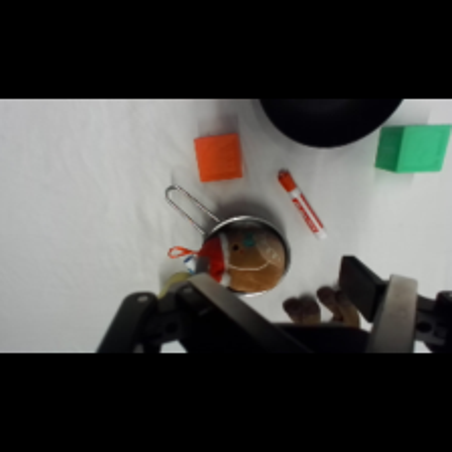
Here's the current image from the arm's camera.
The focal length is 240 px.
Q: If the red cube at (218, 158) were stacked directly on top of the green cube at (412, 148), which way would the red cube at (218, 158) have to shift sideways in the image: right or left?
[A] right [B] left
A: A
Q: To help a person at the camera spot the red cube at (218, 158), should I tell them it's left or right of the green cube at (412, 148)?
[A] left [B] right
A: A
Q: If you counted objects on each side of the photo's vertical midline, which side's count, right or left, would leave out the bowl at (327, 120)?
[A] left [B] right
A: A
